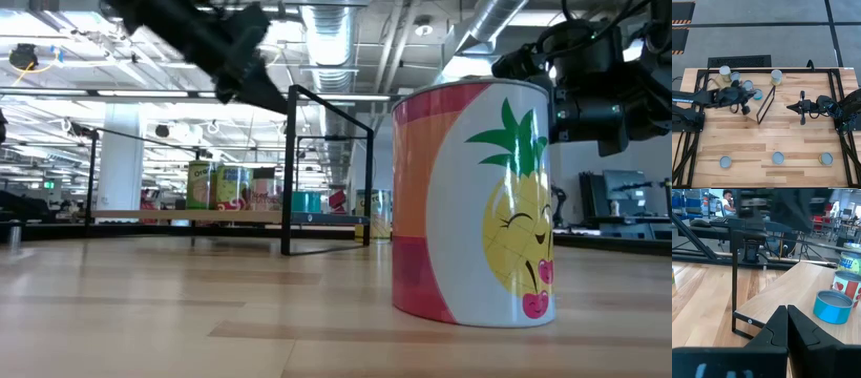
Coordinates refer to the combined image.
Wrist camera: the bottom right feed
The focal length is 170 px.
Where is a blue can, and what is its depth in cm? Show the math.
Location: (832, 306)
Edges: (815, 301), (850, 312)
Span in pixels = √((850 - 815)² + (312 - 301)²) = 37 px
Actual span ≈ 6.0 cm
Depth = focal length × actual span / span in pixels = 170 × 6.0 / 37 = 27.6 cm
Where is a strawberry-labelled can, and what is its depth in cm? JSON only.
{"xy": [848, 285], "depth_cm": 33.2}
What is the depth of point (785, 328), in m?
0.072
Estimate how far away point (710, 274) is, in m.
0.545
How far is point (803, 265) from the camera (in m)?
0.592
